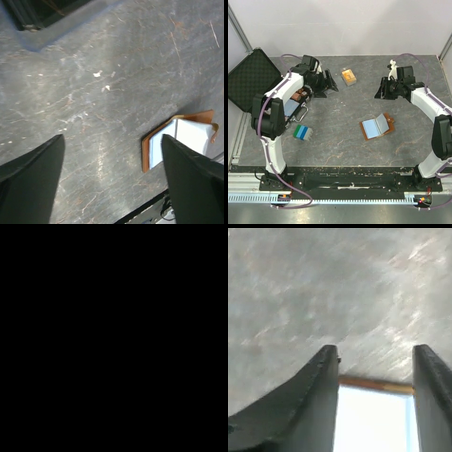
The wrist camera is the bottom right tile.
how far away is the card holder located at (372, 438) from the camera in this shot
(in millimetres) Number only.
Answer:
296
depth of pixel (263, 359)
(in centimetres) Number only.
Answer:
33.6
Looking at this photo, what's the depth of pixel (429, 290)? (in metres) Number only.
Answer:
0.245
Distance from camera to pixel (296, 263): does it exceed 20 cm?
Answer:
yes
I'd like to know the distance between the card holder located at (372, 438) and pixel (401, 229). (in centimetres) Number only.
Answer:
14.7
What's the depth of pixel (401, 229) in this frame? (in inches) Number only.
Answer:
9.6
